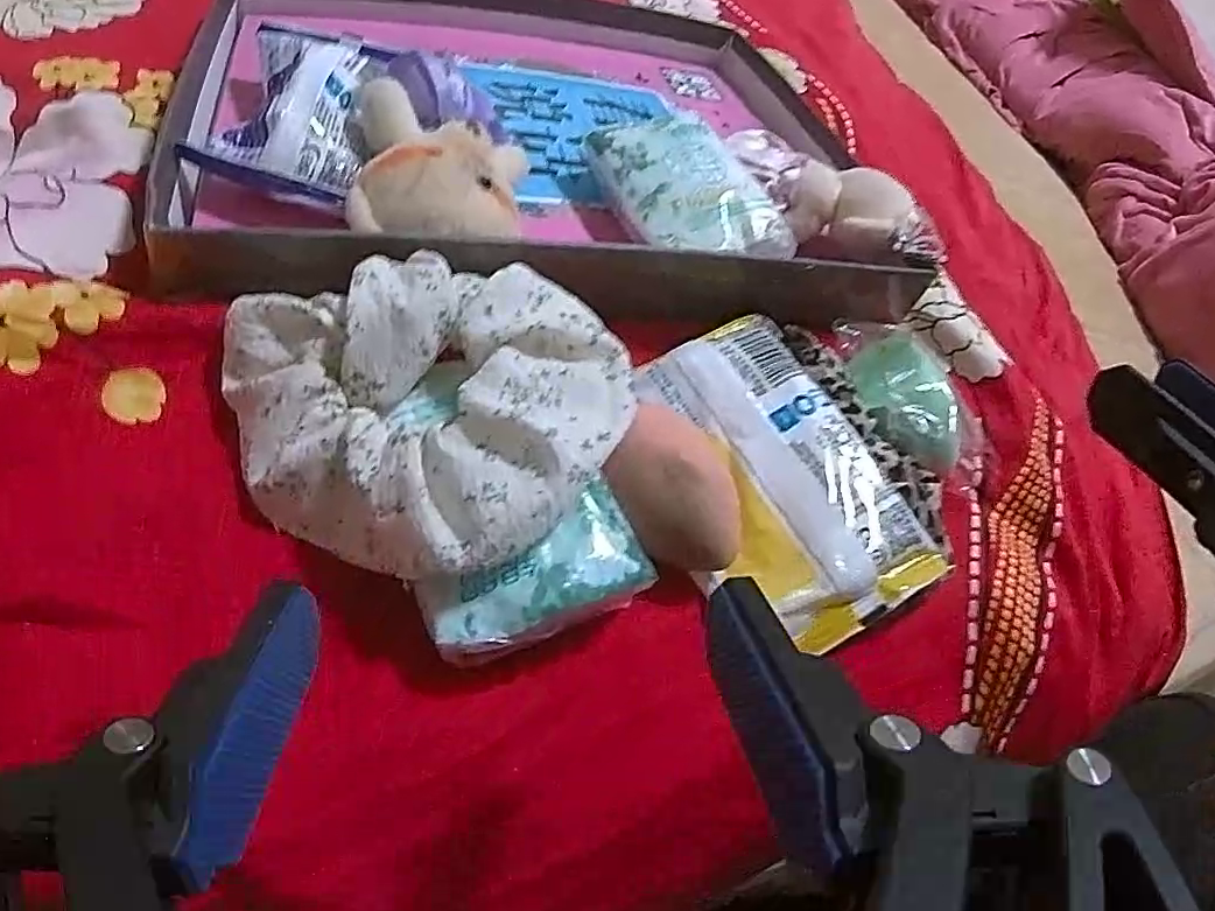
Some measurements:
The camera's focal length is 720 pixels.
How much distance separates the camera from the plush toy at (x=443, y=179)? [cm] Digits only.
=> 21
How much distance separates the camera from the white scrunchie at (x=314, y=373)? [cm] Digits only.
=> 17
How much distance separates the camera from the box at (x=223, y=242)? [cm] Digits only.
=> 18
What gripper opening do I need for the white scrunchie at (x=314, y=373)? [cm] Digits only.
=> 10
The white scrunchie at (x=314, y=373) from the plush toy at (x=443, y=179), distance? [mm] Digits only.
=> 76
